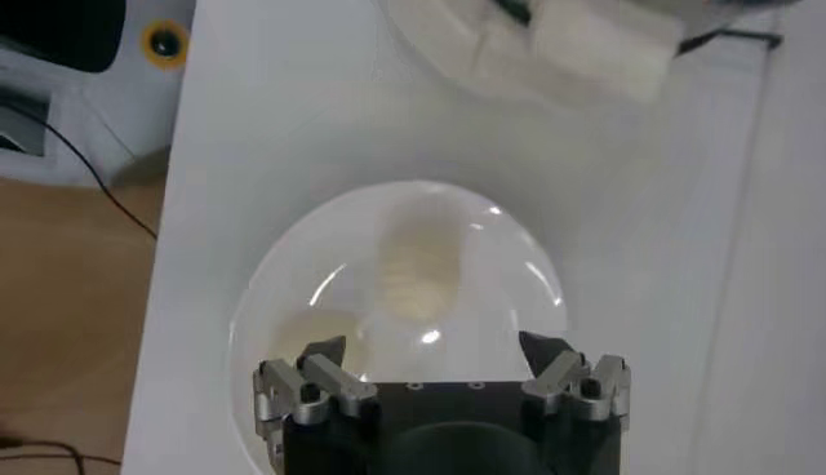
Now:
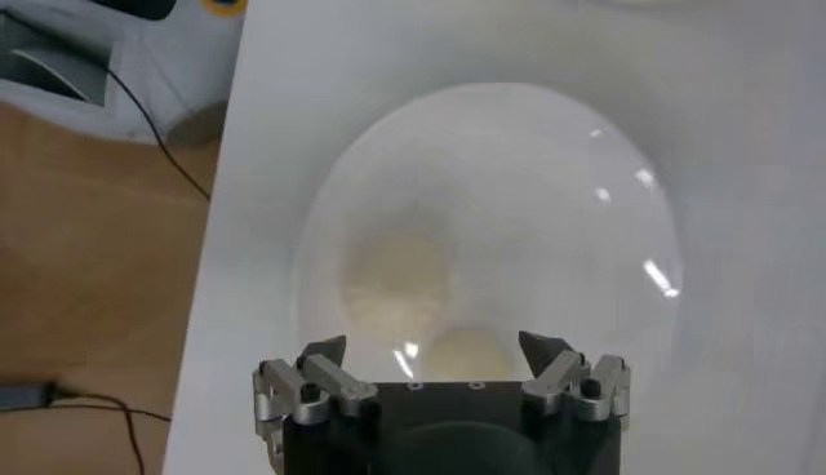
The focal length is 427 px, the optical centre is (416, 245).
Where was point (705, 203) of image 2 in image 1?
[588, 256]
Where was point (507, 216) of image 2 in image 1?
[417, 281]
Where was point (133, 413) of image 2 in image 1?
[85, 459]
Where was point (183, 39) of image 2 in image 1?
[124, 90]
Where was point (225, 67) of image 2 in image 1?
[168, 115]
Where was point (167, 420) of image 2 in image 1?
[119, 463]
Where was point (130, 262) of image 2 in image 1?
[77, 304]
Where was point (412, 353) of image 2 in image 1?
hidden
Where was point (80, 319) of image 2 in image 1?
[23, 365]
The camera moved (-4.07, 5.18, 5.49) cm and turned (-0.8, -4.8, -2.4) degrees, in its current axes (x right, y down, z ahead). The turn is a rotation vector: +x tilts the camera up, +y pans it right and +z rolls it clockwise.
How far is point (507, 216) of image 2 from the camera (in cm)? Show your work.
Same point in image 1: (417, 281)
Lens distortion: small
Without the rotation = (417, 281) rotated by (0.8, 4.8, 2.4) degrees = (451, 276)
Disparity in y = 276 - 216 = 60 px
Pixels from centre = 276 - 245 = 31 px
Depth = (focal length * move down - pixels from centre * move ahead) / disparity = (427 * 5.18 - 31 * 5.49) / 60 = (2211.86 - 170.19) / 60 = 2041.67 / 60 = 34.0 cm
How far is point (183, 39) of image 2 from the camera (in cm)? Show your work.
Same point in image 1: (124, 90)
Lens distortion: small
Without the rotation = (124, 90) rotated by (0.8, 4.8, 2.4) degrees = (179, 80)
Disparity in y = 80 - 39 = 41 px
Pixels from centre = 80 - 245 = -165 px
Depth = (focal length * move down - pixels from centre * move ahead) / disparity = (427 * 5.18 - (-165) * 5.49) / 41 = (2211.86 - (-905.85)) / 41 = 3117.71 / 41 = 76.0 cm
